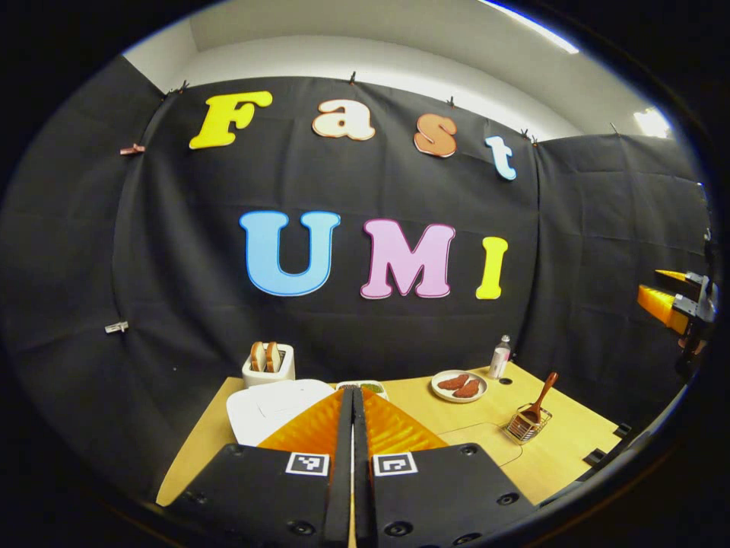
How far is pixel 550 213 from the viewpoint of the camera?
3.291 feet

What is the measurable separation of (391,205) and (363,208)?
0.104 m

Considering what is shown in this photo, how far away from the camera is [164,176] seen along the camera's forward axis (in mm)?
594

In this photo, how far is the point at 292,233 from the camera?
2.524 ft

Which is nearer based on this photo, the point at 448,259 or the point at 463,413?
the point at 463,413

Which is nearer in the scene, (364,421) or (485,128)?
(364,421)

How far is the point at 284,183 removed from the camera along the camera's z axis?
743mm

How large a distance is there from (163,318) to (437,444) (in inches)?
37.58

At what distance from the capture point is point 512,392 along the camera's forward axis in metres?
0.680

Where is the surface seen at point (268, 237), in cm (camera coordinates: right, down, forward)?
(-31.6, -14.0, 75.0)

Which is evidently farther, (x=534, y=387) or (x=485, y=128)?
(x=485, y=128)

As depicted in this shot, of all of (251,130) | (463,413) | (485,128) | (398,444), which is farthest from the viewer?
(485,128)

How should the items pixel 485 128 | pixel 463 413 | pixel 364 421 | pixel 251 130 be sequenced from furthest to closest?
pixel 485 128 → pixel 251 130 → pixel 463 413 → pixel 364 421

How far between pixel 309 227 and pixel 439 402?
31.08 inches

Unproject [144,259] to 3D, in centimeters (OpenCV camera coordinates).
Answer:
(-78.6, -6.4, 60.1)

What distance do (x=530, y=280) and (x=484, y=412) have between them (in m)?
0.834

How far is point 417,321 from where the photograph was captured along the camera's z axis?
917mm

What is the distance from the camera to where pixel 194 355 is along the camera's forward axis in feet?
2.284

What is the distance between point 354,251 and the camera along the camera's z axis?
0.830m

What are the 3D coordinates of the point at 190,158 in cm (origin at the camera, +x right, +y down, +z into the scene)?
(-62.7, -48.9, 62.2)

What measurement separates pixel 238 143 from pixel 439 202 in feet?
2.630

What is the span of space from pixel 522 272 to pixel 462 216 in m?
0.496

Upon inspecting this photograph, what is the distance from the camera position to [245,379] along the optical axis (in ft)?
1.711
